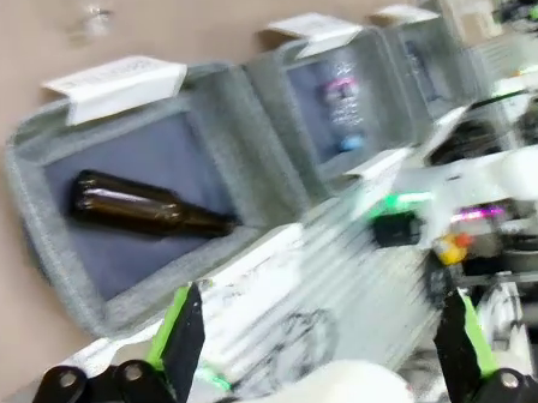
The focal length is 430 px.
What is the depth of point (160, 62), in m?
0.461
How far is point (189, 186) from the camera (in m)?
0.540
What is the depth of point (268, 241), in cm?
48.6
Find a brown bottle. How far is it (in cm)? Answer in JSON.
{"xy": [103, 199], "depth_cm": 42.9}
